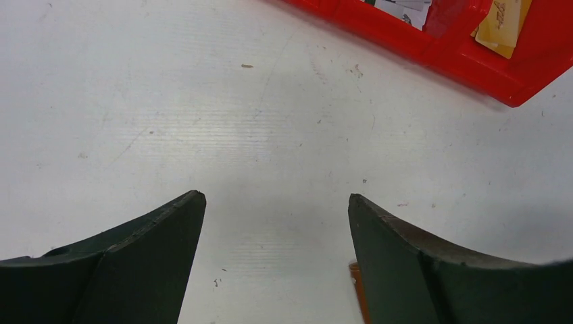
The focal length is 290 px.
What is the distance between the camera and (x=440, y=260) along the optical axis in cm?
6.7

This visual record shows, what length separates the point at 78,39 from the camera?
296mm

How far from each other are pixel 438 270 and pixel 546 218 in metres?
0.44

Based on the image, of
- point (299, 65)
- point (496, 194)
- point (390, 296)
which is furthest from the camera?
point (496, 194)

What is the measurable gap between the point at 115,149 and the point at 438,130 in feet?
1.21

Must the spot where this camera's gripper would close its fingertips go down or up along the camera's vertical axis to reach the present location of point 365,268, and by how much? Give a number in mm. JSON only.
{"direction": "down", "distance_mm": 24}

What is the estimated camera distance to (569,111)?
380mm

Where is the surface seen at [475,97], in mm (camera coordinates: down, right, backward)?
(-85, 237, -360)

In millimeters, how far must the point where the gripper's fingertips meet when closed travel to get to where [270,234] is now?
187

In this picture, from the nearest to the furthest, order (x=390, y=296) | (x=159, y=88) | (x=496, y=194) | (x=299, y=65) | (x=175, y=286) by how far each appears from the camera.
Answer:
(x=390, y=296), (x=175, y=286), (x=159, y=88), (x=299, y=65), (x=496, y=194)

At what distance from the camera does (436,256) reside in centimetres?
7.1

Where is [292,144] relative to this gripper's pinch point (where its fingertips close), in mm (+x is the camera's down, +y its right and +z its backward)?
(-40, 14, -179)

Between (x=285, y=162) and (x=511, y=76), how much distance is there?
0.883 feet

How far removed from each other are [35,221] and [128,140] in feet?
0.40

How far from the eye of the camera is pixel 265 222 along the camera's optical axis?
32.6cm

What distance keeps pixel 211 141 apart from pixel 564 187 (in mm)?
455

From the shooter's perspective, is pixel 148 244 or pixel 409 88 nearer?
pixel 148 244

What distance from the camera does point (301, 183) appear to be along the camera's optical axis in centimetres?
33.1

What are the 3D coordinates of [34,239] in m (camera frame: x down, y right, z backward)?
(0.075, -0.254, -0.293)

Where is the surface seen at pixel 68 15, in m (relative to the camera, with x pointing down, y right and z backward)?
(-0.153, -0.221, -0.295)

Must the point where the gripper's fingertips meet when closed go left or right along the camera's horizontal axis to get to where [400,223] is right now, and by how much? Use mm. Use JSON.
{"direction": "right", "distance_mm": 45}

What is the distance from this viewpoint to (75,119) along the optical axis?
297mm

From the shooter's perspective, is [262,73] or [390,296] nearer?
[390,296]

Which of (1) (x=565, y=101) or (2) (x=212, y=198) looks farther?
(1) (x=565, y=101)

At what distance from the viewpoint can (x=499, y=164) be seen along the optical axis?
36.6 cm

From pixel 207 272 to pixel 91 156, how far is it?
17.1 cm

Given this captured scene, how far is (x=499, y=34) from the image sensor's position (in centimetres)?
35.3
